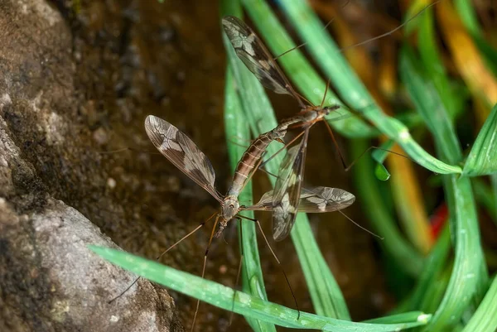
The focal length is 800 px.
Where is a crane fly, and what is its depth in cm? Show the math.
Pixel: (240, 179)
Endpoints: (151, 141), (354, 199)
Size in pixels = √((354 - 151)² + (199 - 141)²) = 211 px
Real size ≈ 4.1 cm
Depth = focal length × real size / size in pixels = 800 × 4.1 / 211 = 15.5 cm
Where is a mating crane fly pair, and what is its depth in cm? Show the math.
Pixel: (253, 156)
Endpoints: (233, 16), (292, 292)
Size in pixels = √((292 - 233)² + (292 - 16)²) = 282 px
Real size ≈ 5.4 cm
Depth = focal length × real size / size in pixels = 800 × 5.4 / 282 = 15.3 cm
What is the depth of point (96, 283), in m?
0.132
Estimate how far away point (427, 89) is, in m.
0.182
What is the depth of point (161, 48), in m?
0.174
